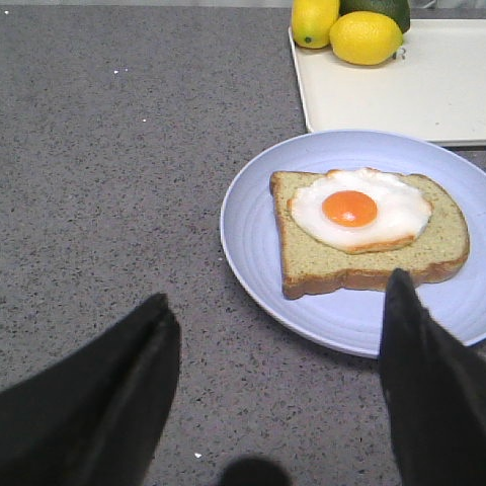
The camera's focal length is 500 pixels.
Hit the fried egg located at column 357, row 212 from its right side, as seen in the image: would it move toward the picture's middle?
Yes
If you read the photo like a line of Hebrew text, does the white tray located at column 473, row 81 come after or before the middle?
Before
